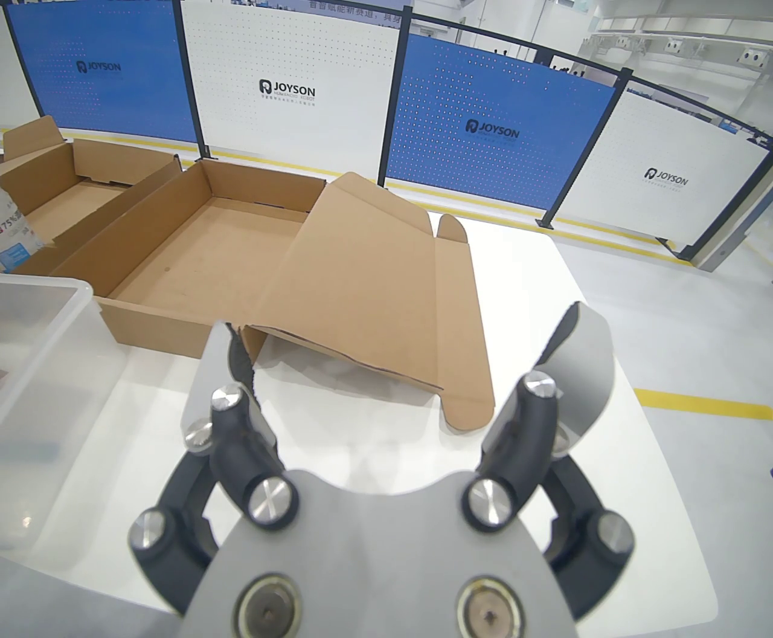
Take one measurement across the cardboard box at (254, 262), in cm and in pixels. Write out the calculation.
Real size ≈ 48.0 cm
Opposite edges: (110, 225), (480, 320)
Apparent size = √((480 - 110)² + (320 - 225)²) = 382 px
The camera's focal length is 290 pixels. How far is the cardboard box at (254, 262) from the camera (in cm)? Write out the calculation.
Distance = focal length × real size / apparent size = 290 × 48.0 / 382 = 36.4 cm
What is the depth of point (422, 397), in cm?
30.9
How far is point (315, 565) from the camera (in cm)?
4.8
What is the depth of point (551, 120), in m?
1.98
